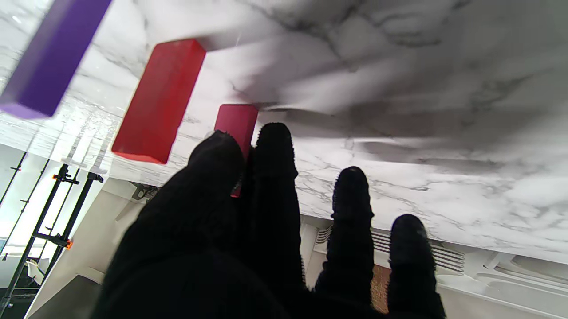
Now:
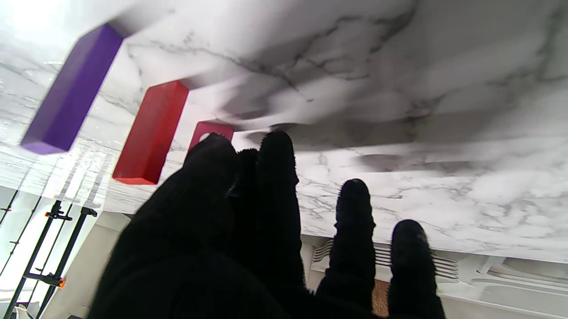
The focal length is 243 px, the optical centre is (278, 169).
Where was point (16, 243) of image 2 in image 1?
[26, 201]
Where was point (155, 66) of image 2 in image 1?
[165, 16]
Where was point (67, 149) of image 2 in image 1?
[51, 115]
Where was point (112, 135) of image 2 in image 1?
[115, 100]
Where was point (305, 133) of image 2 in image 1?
[336, 112]
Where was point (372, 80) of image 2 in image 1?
[443, 50]
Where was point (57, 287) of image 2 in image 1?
[64, 248]
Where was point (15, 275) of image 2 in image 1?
[25, 233]
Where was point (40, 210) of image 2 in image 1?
[48, 172]
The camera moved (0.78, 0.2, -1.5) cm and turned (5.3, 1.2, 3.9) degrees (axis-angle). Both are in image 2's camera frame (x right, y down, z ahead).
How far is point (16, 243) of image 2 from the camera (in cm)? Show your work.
Same point in image 1: (26, 201)
Lens distortion: too large to triangulate
Depth by eye ≈ 311.6 cm
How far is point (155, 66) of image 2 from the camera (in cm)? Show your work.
Same point in image 1: (165, 16)
Lens distortion: small
With the camera's turn undone = (165, 16) rotated by (-5.3, -1.2, -3.9) degrees = (156, 52)
Parallax in y = 52 - 66 = -14 px
Pixels from centre = 52 - 169 = -117 px
Depth = (focal length · move down - pixels from centre · move ahead) / parallax = (243 · 0.2 - (-117) · (-1.5)) / (-14) = (48.6 - 175.5) / (-14) = -126.9 / (-14) = 9.1 cm
